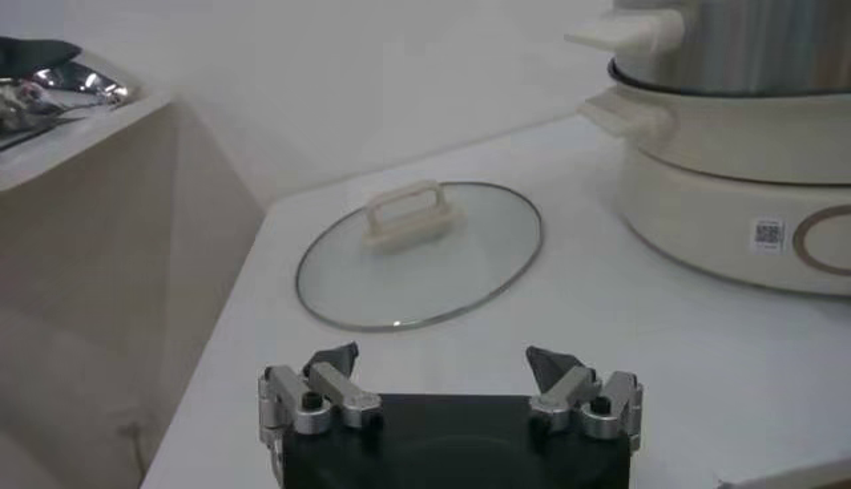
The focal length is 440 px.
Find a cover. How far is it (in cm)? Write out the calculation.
Pixel: (419, 261)
Edges: (295, 291), (540, 218)
Size in pixels = √((540 − 295)² + (291 − 218)²) = 256 px
Real size ≈ 27.7 cm
Depth = focal length × real size ÷ size in pixels = 440 × 27.7 ÷ 256 = 47.6 cm
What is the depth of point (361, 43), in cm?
62.6
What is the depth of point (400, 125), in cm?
69.4
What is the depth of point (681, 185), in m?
0.325
